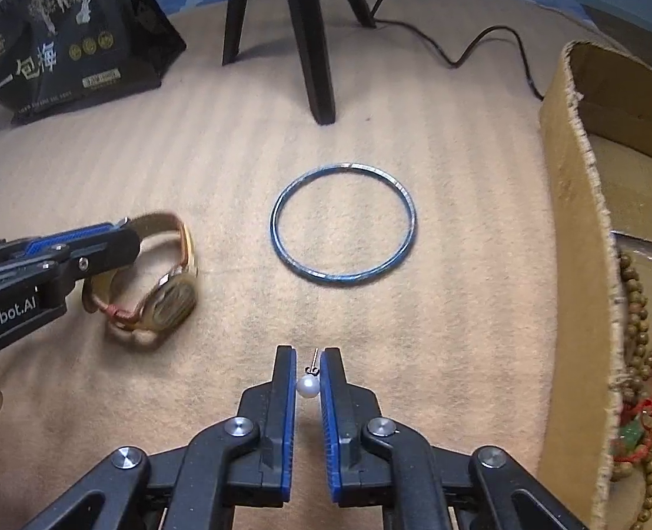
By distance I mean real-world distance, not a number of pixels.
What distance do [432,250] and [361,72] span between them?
148 mm

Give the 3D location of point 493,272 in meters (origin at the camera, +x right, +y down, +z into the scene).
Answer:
(0.078, 0.003, 0.156)

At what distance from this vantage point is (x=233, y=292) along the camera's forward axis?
0.540ft

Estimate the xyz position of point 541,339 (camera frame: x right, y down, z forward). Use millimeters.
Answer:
(96, 33, 138)

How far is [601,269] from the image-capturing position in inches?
3.51

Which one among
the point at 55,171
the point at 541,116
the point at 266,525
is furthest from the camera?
the point at 55,171

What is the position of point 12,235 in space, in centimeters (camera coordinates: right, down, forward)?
(-24.5, -2.3, 20.4)

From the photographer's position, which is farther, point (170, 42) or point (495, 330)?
point (170, 42)

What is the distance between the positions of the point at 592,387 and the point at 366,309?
0.320ft

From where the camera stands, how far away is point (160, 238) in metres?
0.183

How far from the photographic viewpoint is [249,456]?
0.069 metres

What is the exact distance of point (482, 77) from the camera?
0.219m

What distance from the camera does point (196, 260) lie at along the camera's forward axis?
17.4 centimetres

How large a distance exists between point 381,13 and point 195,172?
22.8cm

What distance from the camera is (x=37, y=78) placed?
0.242 meters

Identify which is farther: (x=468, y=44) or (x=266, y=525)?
(x=468, y=44)

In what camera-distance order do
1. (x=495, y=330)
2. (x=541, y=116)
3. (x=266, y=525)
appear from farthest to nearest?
1. (x=541, y=116)
2. (x=495, y=330)
3. (x=266, y=525)

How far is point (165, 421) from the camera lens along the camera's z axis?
139 millimetres

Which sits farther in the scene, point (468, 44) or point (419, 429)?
point (468, 44)

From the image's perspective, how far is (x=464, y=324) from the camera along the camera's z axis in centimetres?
14.7

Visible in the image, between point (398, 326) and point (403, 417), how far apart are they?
0.038 meters

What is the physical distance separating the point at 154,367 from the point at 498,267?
16.7 cm

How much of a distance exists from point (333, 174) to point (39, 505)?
0.252 meters
